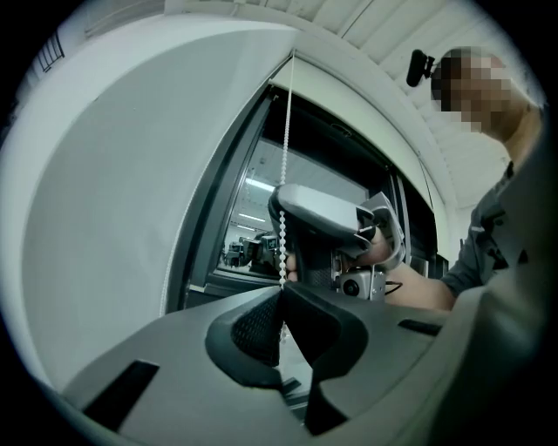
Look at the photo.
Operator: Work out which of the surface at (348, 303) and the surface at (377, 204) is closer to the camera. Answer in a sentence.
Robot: Looking at the surface at (348, 303) and the surface at (377, 204), what sits nearer the lens is the surface at (348, 303).
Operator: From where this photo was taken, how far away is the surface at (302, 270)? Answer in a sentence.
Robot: From the viewpoint of this photo, the surface at (302, 270) is 4.8 inches away.
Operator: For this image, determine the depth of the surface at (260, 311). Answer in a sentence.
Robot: Judging by eye, the surface at (260, 311) is 2.9 inches from the camera.
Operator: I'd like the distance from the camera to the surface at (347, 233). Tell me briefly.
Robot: The surface at (347, 233) sits 4.1 inches from the camera.
